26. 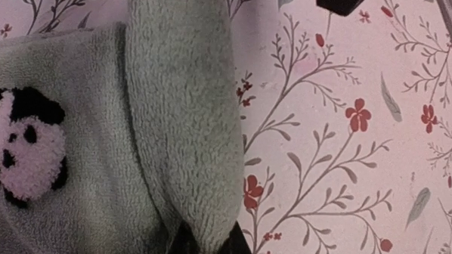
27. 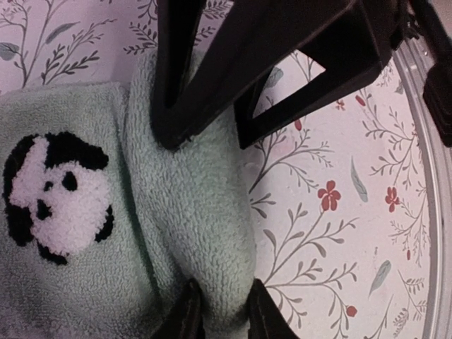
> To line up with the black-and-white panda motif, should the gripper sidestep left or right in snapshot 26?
left
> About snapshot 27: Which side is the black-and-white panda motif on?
left
